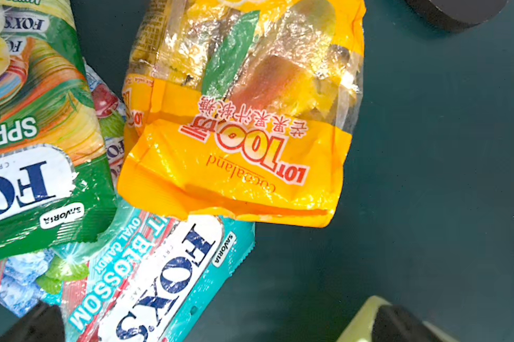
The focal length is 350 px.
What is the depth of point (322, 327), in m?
0.255
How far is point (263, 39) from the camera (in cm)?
21.1
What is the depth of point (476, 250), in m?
0.293
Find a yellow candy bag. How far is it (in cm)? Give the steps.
Pixel: (243, 77)
Endpoints: (132, 49), (361, 100)
Size in pixels = sqrt((361 - 132)^2 + (100 - 49)^2) = 235 px
Actual size: about 14.4 cm
Distance = focal length * actual size / size in pixels = 350 * 14.4 / 235 = 21.4 cm
